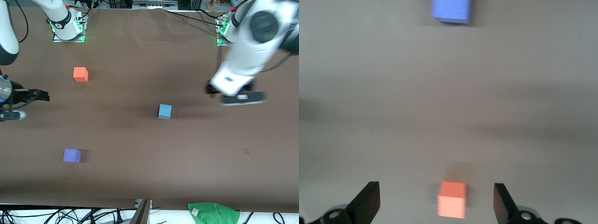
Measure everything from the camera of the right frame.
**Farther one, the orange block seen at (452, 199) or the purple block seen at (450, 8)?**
orange block

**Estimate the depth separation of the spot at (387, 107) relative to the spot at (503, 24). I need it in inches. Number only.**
3.6

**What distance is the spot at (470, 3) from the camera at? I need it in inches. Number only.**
15.1

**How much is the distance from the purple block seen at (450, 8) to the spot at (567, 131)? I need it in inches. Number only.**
14.2

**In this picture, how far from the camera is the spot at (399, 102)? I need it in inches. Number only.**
18.4

